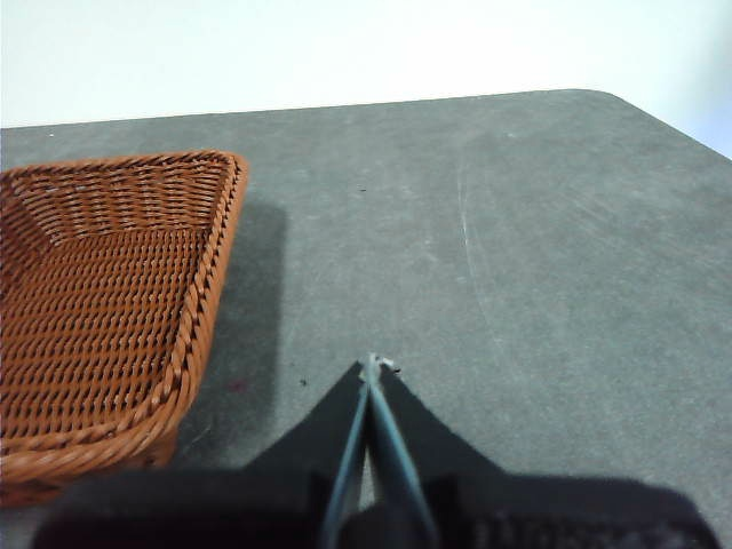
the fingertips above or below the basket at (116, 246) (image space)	Below.
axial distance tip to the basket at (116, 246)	25.9 centimeters.
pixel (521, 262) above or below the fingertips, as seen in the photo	Above.
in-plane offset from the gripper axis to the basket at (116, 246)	19.6 centimeters to the left and 5.1 centimeters down.
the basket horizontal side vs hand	Left.
